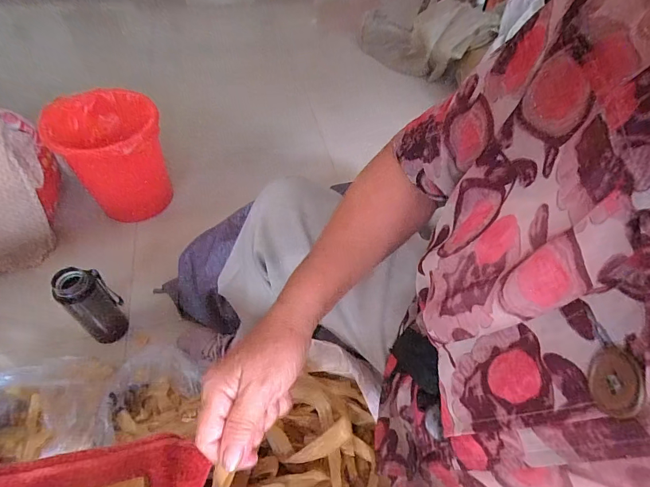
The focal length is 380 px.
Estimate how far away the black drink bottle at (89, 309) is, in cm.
74.7
